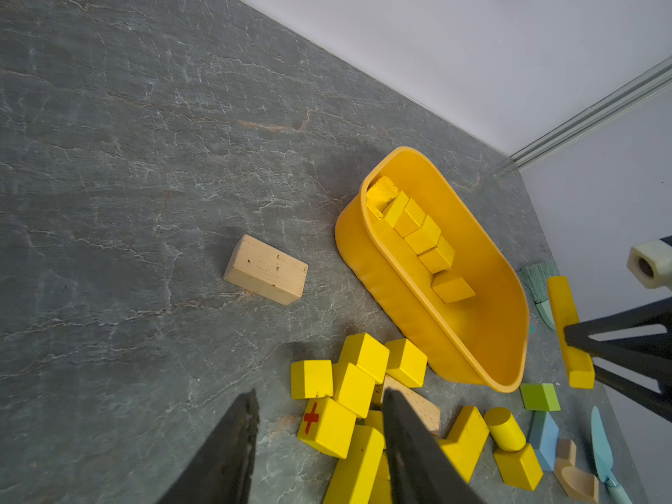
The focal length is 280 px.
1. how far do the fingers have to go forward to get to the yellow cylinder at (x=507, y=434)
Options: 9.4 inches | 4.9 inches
4.9 inches
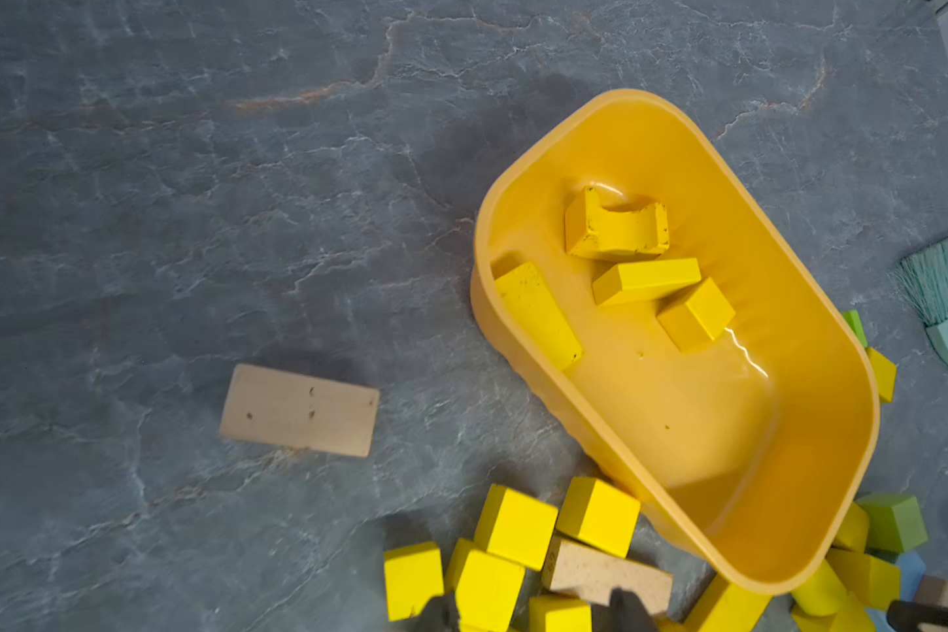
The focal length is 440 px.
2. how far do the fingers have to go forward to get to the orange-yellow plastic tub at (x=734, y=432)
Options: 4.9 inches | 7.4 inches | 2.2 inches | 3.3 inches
7.4 inches
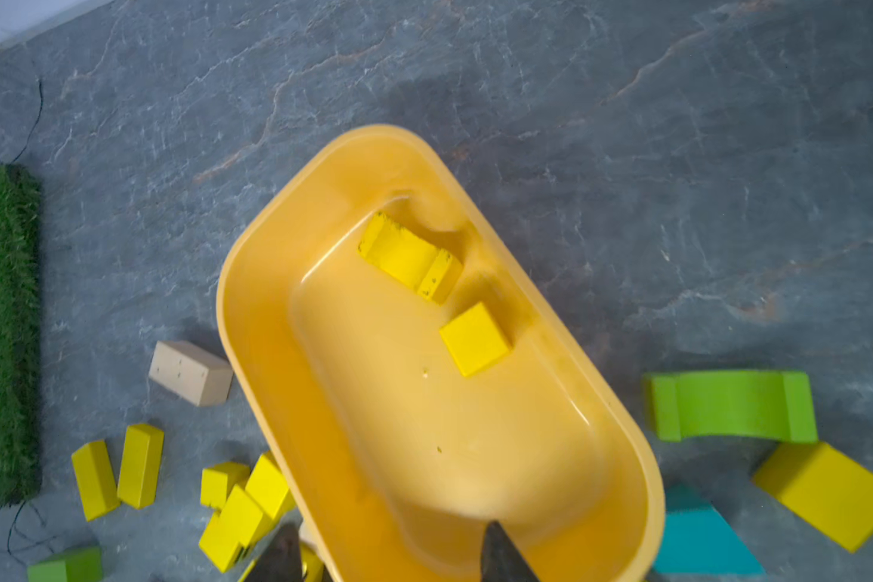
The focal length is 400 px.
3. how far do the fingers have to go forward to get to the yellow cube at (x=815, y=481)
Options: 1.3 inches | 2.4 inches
2.4 inches
